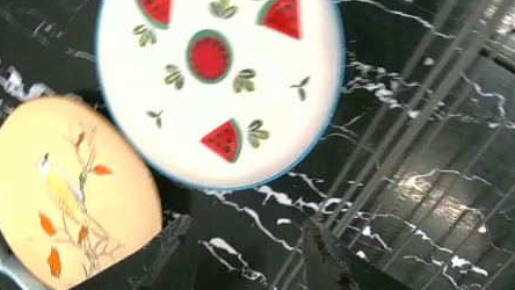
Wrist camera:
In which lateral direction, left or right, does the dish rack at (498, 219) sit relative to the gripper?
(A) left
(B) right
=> B
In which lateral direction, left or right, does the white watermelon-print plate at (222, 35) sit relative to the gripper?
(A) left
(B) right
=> A
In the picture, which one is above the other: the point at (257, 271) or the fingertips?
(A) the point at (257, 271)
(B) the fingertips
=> B
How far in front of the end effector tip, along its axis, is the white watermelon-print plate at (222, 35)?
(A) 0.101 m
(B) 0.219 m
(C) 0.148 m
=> B
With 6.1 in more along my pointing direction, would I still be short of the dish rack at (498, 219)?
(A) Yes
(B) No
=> B
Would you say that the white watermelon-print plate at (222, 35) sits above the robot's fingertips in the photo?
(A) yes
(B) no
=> A
